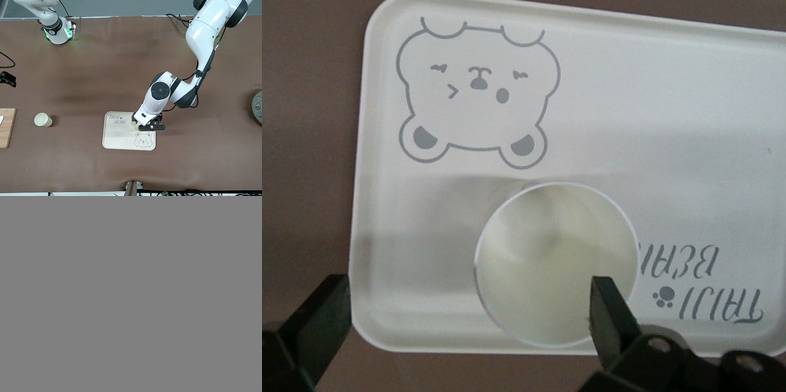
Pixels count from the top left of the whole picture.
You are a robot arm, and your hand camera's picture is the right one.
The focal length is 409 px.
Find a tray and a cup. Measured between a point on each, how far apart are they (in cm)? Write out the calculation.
Tray: at (661, 120), depth ≈ 27.3 cm
Cup: at (554, 266), depth ≈ 26.0 cm
Gap in the image plane ≈ 12.0 cm
Depth gap = 27.3 − 26.0 = 1.3 cm
Total distance = √(gap in the image plane² + depth gap²) = √(12.0² + 1.3²) = 12.1 cm
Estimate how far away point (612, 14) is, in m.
0.257
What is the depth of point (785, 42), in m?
0.275
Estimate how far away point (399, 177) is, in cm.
25.5
